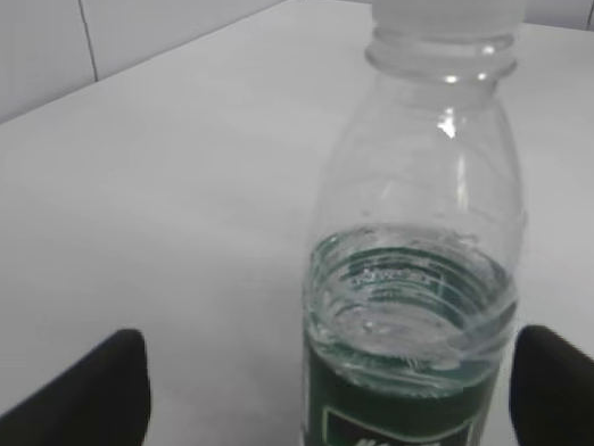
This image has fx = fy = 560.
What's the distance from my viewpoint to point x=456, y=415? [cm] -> 15.1 centimeters
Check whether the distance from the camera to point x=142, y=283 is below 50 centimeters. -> Yes
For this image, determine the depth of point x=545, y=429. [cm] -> 10.4 centimeters
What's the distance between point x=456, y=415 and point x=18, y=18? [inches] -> 17.4 inches
